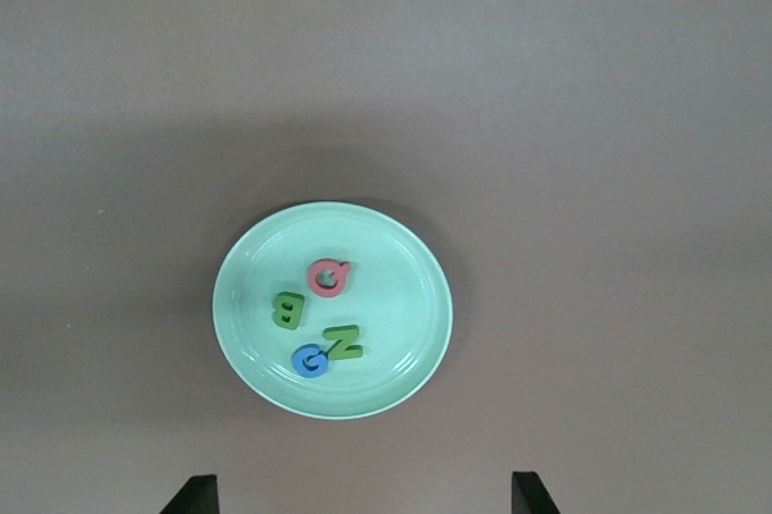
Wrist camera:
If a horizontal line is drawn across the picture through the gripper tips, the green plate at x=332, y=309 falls above it.
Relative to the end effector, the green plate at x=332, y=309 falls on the left.
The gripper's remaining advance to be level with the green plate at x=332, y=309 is 27.5 cm.
